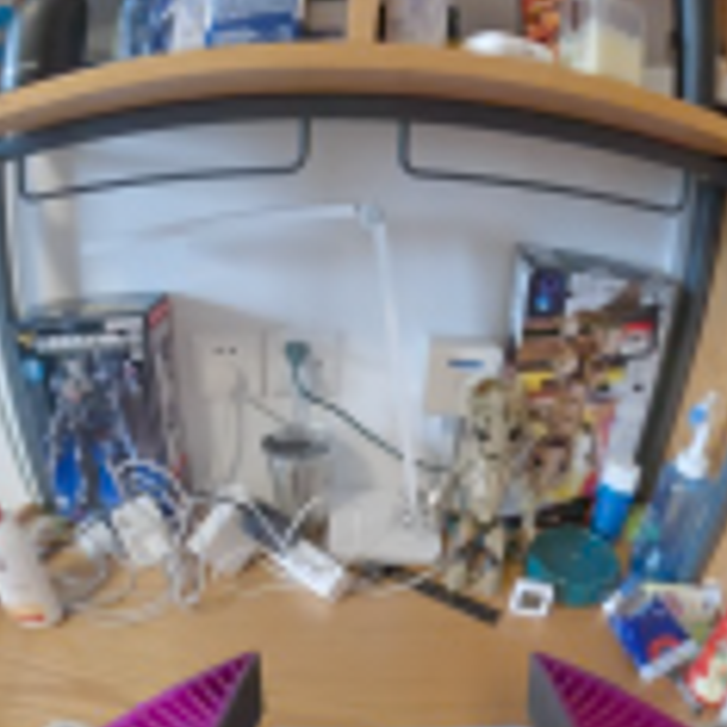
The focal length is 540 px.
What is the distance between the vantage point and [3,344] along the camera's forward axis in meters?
0.597

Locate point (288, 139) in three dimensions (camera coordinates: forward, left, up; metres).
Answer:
(0.574, 0.084, 0.255)

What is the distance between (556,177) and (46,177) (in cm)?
61.7

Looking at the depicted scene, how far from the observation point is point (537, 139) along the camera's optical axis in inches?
22.34

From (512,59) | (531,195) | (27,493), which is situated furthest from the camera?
(27,493)

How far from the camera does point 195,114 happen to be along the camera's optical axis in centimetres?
43.6

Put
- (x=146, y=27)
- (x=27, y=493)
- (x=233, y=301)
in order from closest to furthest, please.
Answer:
(x=146, y=27) < (x=233, y=301) < (x=27, y=493)

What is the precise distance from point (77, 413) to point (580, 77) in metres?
0.626

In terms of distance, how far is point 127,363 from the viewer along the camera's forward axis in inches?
23.03

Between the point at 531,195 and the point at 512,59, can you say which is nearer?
the point at 512,59

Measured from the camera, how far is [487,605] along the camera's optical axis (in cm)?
56.9

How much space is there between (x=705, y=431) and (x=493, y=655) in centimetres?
34.3

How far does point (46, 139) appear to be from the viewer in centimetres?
43.0

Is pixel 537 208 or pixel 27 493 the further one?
pixel 27 493

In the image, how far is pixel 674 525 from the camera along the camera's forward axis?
0.568 m

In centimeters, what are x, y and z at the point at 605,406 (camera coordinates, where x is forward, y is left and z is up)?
(62.8, -30.0, -4.6)

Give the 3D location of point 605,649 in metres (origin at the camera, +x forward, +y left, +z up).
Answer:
(0.500, -0.271, -0.309)

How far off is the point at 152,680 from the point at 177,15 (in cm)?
59.8

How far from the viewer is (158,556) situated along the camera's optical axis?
0.578m

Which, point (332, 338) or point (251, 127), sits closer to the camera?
point (251, 127)

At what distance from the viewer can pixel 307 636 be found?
1.731 feet

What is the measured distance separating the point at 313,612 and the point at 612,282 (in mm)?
502

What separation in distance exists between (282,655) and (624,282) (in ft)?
1.819
